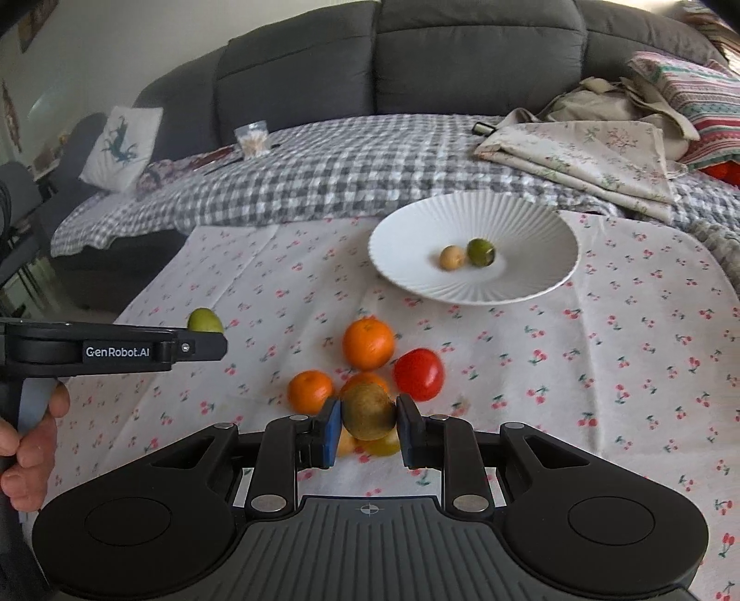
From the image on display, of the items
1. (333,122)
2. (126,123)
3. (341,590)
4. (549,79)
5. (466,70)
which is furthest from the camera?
(126,123)

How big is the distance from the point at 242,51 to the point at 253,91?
211mm

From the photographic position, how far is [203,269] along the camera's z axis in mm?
472

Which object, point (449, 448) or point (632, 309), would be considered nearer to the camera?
point (449, 448)

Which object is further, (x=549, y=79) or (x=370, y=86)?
(x=370, y=86)

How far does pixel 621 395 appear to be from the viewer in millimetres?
210

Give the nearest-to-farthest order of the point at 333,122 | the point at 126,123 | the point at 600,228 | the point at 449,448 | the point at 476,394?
1. the point at 449,448
2. the point at 476,394
3. the point at 600,228
4. the point at 333,122
5. the point at 126,123

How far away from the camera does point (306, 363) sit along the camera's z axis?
297 millimetres

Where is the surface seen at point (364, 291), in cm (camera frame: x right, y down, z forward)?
(-0.7, -2.8, 35.1)

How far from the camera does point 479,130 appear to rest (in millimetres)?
581

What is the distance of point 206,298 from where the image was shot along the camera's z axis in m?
0.410

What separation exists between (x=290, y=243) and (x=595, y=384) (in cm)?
41.3

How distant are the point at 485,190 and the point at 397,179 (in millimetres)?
126

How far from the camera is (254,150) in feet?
2.182

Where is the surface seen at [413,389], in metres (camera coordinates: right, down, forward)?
(0.030, 0.050, 0.242)

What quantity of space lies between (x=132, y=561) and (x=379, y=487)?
190 mm

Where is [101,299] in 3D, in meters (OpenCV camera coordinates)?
(-0.910, -0.069, 0.901)

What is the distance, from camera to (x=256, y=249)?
18.94 inches

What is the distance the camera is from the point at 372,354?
0.881 ft

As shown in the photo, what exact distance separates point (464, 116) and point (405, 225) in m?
0.565

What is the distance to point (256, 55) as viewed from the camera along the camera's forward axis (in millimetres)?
868

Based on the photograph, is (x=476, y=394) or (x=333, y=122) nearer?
(x=476, y=394)

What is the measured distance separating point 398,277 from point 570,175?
30.9cm
